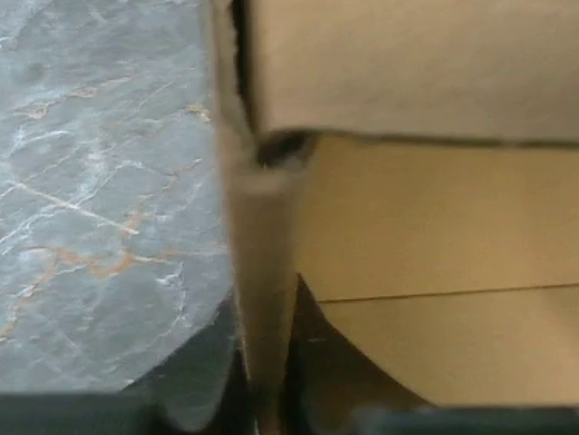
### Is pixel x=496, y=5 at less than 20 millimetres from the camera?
nope

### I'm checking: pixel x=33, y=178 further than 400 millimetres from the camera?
nope

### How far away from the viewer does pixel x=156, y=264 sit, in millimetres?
228 millimetres

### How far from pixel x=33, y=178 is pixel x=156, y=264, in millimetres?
66 millimetres

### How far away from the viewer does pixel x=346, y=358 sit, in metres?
0.094 metres

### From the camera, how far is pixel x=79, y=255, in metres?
0.229 metres

